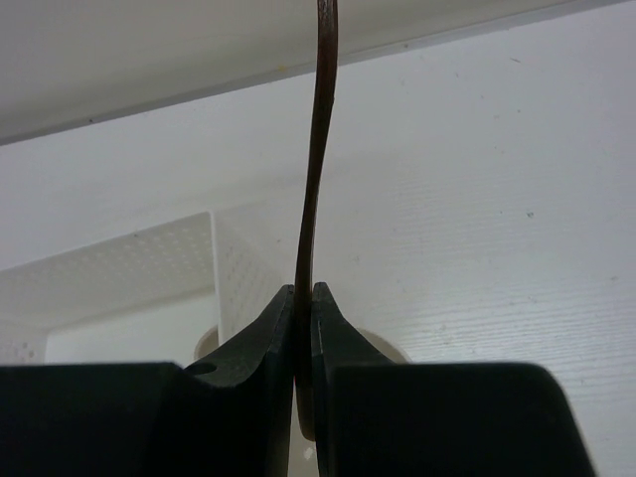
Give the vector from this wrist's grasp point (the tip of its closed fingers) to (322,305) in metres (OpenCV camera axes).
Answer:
(0.006, 0.000, -0.032)

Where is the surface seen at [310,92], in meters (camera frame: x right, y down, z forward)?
(-0.008, -0.131, 0.347)

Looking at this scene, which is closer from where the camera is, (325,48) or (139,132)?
(325,48)

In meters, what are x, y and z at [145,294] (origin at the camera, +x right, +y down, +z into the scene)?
(-0.125, 0.038, 0.280)

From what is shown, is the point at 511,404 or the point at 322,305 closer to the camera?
the point at 511,404

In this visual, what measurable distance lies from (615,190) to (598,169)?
18mm

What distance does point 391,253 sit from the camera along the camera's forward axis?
271 millimetres

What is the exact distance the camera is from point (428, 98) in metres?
0.314

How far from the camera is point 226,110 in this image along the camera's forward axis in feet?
1.195

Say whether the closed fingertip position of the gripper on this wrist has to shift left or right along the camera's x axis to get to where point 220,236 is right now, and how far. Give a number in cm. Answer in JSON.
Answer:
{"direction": "left", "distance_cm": 4.4}

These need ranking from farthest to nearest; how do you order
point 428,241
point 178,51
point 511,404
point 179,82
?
point 179,82 > point 178,51 > point 428,241 > point 511,404

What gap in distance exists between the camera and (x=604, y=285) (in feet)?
0.758

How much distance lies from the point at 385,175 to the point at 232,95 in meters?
0.175

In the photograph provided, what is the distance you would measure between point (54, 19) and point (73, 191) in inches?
5.79

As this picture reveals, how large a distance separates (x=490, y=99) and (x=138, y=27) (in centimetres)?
30.4

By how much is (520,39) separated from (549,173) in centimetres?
12.8

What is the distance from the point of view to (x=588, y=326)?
8.85 inches

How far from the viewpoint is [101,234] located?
0.343 metres

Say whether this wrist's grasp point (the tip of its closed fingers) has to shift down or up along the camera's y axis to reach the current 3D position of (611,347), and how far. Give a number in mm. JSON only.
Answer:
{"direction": "down", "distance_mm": 40}

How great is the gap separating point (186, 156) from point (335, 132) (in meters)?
0.137

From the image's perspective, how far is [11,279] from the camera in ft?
0.750

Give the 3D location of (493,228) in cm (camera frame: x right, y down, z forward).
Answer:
(11.6, -0.9, 26.1)

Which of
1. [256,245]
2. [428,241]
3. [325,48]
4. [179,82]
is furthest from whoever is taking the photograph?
[179,82]

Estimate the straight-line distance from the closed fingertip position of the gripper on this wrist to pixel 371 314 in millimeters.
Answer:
119

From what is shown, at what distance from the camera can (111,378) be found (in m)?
0.033

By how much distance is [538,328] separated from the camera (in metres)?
0.231
